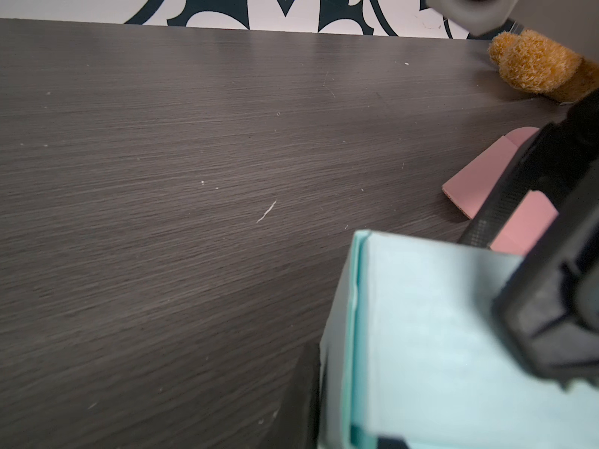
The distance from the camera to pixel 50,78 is 27 cm.
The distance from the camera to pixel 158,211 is 19 cm.
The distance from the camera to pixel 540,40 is 27 cm.
